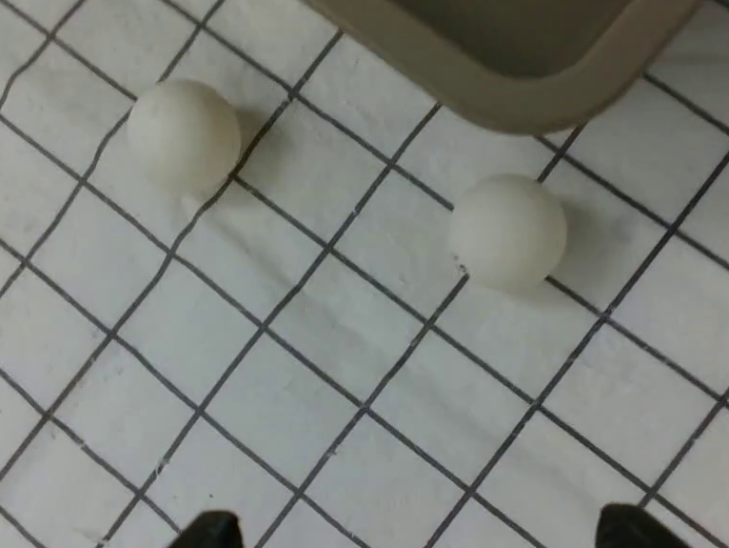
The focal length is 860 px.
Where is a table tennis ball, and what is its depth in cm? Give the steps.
Position in the image: (184, 133)
Edges: (146, 173), (222, 97)
Apparent span = √((222 - 146)² + (173 - 97)²) = 107 px
True span ≈ 3.8 cm
Distance = focal length × true span / apparent span = 860 × 3.8 / 107 = 30.5 cm
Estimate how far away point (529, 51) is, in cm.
31.8
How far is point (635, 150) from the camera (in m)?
0.310
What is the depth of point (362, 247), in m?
0.320
